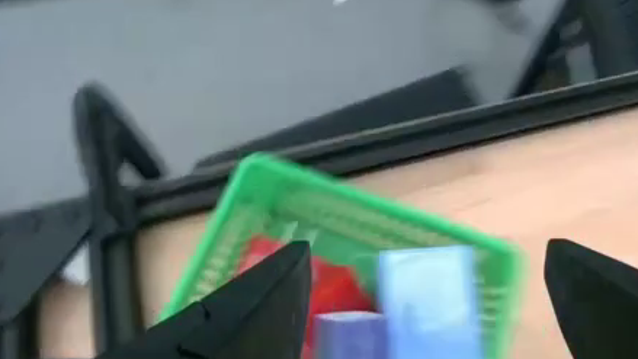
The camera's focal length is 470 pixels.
Query: Should you shift left or right to be lined up with the smaller blue block at pixel column 348, row 352?
[A] left [B] right
Result: A
Query: How far am I from the red block at pixel column 329, row 292, measured at the fingertips?
[A] 0.127 metres [B] 0.189 metres [C] 0.085 metres [D] 0.057 metres
Result: A
Query: Forward distance along the gripper's pointing direction, fingertips to the light-blue block at pixel column 426, row 307?
[A] 0.059 metres [B] 0.085 metres
Result: B
Query: How far forward along the tool axis does the smaller blue block at pixel column 348, row 352 sit relative to the gripper's fingertips?
[A] 0.136 metres [B] 0.063 metres [C] 0.643 metres [D] 0.296 metres
Result: B
